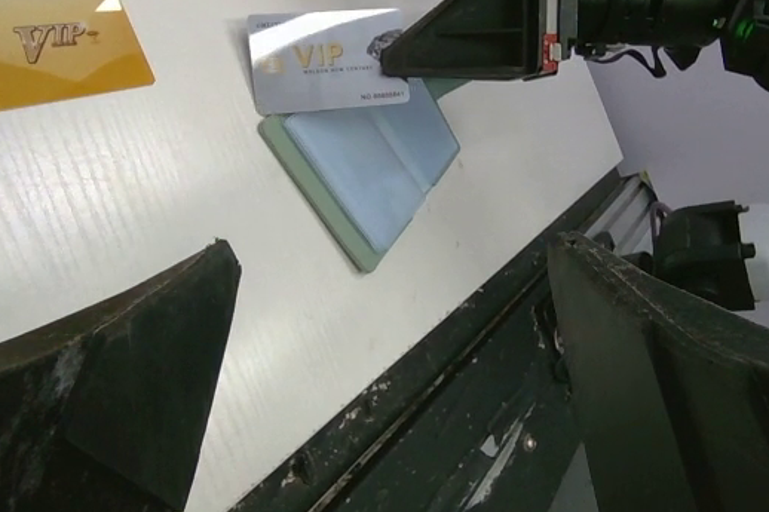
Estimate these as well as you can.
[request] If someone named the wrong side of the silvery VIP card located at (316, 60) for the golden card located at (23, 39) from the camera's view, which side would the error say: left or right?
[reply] right
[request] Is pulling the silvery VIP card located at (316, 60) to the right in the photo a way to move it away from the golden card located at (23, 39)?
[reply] yes
